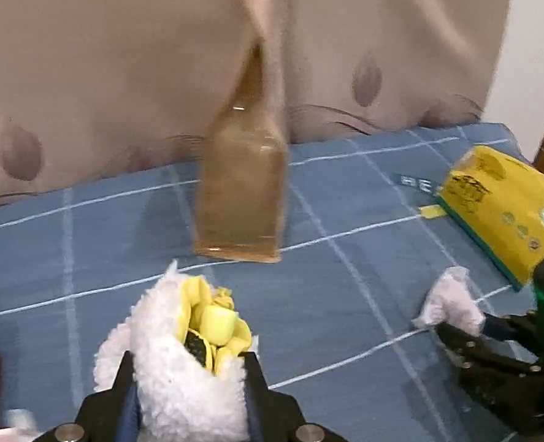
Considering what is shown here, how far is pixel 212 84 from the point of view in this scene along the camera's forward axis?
39.8 cm

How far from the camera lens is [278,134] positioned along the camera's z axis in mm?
260

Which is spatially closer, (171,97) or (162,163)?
(171,97)

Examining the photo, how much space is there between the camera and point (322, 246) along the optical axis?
0.36 meters

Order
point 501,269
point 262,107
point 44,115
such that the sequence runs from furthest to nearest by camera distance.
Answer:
1. point 501,269
2. point 44,115
3. point 262,107

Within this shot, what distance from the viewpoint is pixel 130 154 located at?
1.361 ft

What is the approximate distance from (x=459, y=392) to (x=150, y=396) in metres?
0.27

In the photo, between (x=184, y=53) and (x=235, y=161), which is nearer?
(x=235, y=161)

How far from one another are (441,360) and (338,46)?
0.36 metres

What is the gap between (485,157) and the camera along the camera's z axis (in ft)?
1.29

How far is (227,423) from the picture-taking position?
0.302ft

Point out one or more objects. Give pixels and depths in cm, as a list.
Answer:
- blue checked bedsheet [349, 279]: 33.4 cm

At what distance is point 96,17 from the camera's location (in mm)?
295

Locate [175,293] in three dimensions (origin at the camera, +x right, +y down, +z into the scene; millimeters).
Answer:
(-29, 22, 110)

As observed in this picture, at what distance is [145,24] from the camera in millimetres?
322

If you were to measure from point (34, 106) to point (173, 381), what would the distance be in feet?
1.18

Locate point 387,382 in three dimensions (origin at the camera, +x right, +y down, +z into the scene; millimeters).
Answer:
(94, 120, 263)

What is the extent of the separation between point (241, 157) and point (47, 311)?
0.21 m
